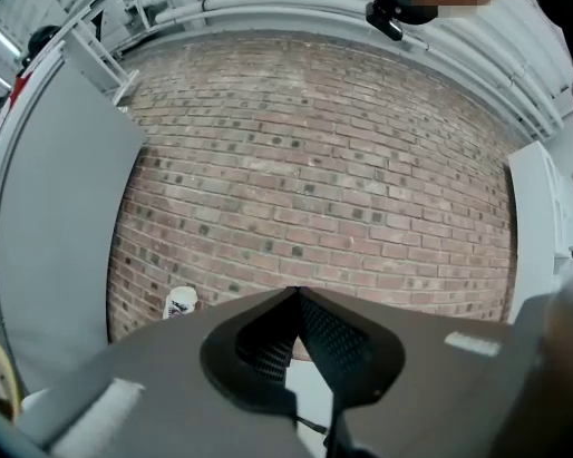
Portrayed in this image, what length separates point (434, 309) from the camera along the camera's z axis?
542mm

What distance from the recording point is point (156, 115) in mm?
654

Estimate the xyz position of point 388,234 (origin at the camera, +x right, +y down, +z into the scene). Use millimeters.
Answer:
(380, 28, 573)

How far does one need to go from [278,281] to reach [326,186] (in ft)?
1.25

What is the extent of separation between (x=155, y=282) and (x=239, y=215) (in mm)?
459

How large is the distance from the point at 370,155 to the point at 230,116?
63.1cm

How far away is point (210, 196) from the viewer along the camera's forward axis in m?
0.61

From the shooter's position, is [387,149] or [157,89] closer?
[387,149]

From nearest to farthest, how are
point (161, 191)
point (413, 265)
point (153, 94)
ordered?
point (413, 265)
point (161, 191)
point (153, 94)

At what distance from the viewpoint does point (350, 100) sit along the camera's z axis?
2.016ft

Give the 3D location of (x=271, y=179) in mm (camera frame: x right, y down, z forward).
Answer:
(-57, -181, 603)

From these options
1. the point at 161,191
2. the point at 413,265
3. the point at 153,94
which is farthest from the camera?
the point at 153,94

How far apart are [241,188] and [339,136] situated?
1.469 feet

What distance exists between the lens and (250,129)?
0.62 metres

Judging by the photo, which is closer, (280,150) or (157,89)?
(280,150)

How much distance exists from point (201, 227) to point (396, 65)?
1416 mm

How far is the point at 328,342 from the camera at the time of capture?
0.268ft

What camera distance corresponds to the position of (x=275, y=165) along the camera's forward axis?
23.87 inches

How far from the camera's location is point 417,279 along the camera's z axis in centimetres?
55.6

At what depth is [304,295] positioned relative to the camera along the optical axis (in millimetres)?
101

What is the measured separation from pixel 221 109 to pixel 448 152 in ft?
3.74

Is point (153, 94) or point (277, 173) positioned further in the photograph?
point (153, 94)

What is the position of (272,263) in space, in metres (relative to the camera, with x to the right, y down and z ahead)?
(-0.048, 0.120, 0.584)
